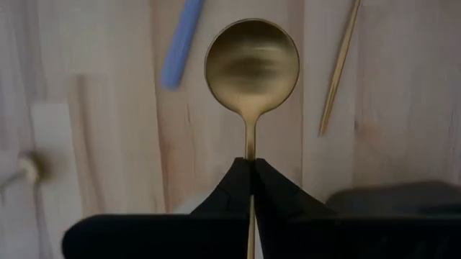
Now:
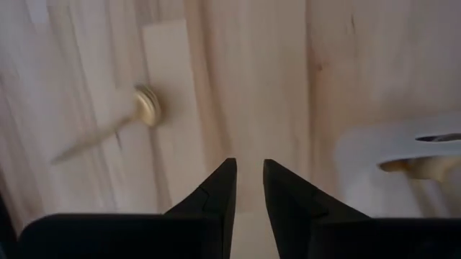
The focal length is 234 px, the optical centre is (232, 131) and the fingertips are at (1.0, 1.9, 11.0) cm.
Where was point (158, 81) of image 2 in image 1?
[43, 147]
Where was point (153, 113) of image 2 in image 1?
[37, 173]
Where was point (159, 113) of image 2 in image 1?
[42, 173]
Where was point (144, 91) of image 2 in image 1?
[29, 156]
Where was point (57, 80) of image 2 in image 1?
out of view
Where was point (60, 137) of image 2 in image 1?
out of view
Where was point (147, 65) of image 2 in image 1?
[34, 135]
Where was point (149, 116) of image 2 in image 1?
[33, 176]
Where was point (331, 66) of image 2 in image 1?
[177, 148]
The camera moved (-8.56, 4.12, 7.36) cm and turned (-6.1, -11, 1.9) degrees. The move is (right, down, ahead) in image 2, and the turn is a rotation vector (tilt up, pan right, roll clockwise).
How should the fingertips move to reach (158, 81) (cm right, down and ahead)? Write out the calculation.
Same point in image 1: (43, 147)
Lens distortion: small
With the camera's turn undone = (43, 147) rotated by (6.1, 11, -1.9) degrees = (108, 126)
Disparity in x = 108 − 158 = -50 px
Pixels from centre = 108 − 232 = -124 px
Depth = (focal length × move right − pixels from centre × move ahead) ÷ disparity = (234 × (-8.56) − (-124) × 7.36) ÷ (-50) = (-2003.04 − (-912.64)) ÷ (-50) = -1090.4 ÷ (-50) = 21.8 cm
Right of the camera = (x − centre x) × depth ÷ focal length = (158 − 232) × 21.8 ÷ 234 = -6.9 cm
Down from the camera = (y − centre y) × depth ÷ focal length = (81 − 131) × 21.8 ÷ 234 = -4.7 cm
Offset = (right, down, depth) − fingertips = (-6.9, -4.7, 21.8) − (1.0, 1.9, 11.0) = (-7.9, -6.6, 10.8) cm
Between the fingers? no
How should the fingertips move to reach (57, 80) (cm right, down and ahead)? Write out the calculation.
Same point in image 1: out of view, so can't triangulate
Estimated depth ≈ 23.7 cm
Right of the camera ≈ -17.9 cm
Down from the camera ≈ -5.3 cm
Offset = (right, down, depth) − fingertips = (-17.9, -5.3, 23.7) − (1.0, 1.9, 11.0) = (-18.9, -7.2, 12.7) cm
Between the fingers? no
